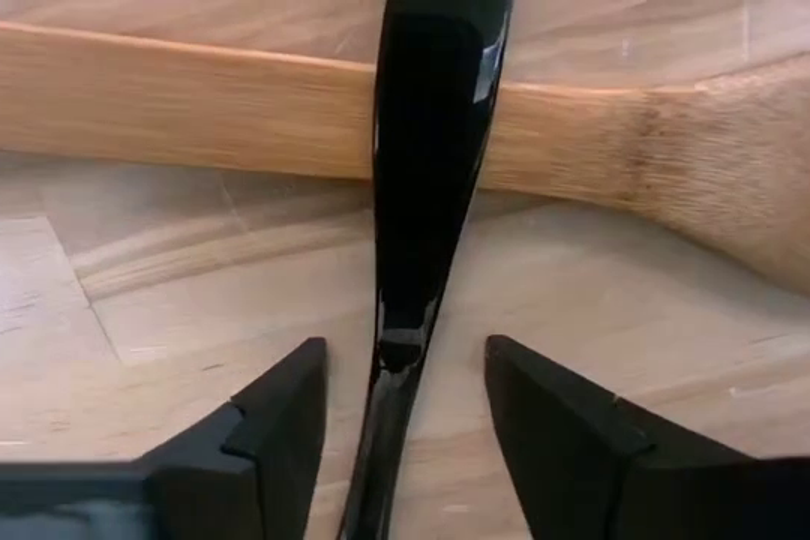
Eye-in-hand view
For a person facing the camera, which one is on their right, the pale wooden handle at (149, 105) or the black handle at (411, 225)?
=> the pale wooden handle
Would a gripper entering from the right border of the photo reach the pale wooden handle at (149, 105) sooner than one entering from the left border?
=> no
